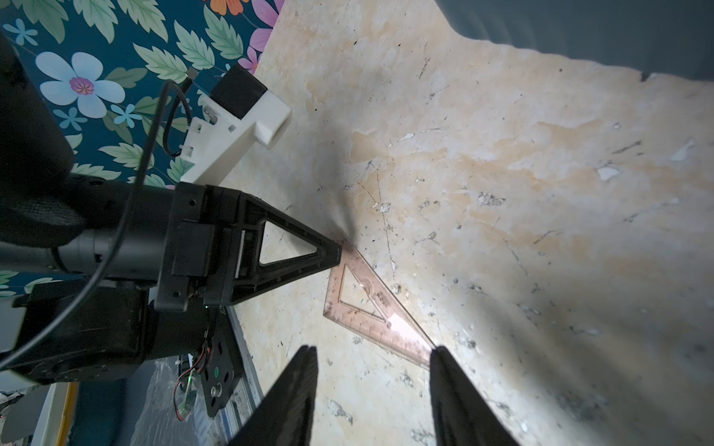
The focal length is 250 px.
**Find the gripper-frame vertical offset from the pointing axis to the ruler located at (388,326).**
Down: 5.4 centimeters.

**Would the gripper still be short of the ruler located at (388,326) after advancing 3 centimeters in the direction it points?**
Yes.

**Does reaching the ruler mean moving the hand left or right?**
right

